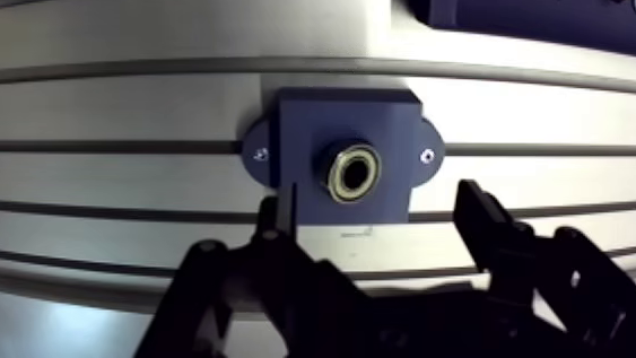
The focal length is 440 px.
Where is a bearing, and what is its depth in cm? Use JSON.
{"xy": [354, 175], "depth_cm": 23.1}
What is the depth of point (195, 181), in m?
0.27
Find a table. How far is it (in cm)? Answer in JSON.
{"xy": [109, 103], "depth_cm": 24.3}
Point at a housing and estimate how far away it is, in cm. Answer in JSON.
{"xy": [312, 125], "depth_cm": 22.5}
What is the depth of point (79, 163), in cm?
25.9
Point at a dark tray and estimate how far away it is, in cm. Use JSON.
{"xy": [549, 14], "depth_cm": 21.6}
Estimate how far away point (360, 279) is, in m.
0.30
